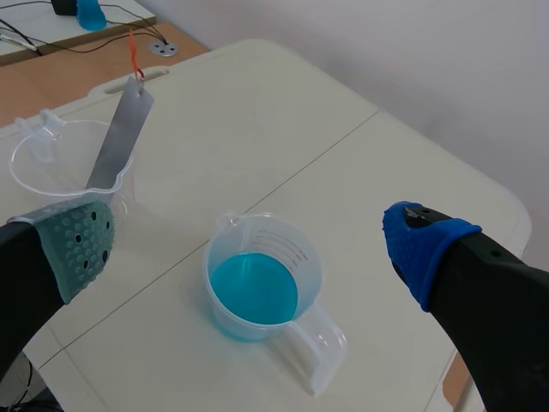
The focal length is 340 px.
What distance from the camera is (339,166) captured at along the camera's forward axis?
0.448 m

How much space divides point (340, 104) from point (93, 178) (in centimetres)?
36.9

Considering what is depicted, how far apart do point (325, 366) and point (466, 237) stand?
0.196 meters

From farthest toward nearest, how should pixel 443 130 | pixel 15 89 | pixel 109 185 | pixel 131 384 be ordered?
pixel 15 89
pixel 443 130
pixel 109 185
pixel 131 384

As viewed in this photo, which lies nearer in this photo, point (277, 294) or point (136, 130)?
point (136, 130)

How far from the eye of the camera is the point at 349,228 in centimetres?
39.0

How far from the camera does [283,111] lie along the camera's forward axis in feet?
1.624

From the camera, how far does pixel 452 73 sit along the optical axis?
1.885 feet

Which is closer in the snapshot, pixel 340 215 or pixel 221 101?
pixel 340 215

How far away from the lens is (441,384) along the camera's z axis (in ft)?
0.993

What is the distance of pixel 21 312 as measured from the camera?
7.9cm

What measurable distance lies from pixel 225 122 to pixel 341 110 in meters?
0.185

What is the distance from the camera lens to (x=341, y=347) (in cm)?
23.8

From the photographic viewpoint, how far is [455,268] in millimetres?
83

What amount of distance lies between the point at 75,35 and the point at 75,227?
3.224 ft

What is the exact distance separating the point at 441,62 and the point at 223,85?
0.379 metres

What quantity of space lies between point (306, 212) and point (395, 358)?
0.573ft

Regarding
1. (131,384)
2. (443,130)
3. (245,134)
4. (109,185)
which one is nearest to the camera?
(131,384)

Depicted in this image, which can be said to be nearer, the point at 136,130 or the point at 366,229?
the point at 136,130

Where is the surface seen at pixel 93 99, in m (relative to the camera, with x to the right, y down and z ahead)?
(-0.243, -0.137, 0.434)

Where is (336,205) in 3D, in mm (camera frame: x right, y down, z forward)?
(68, 2, 407)

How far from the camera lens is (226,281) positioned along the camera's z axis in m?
0.306

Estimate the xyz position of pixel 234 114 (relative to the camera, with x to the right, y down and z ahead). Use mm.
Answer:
(-64, -125, 472)
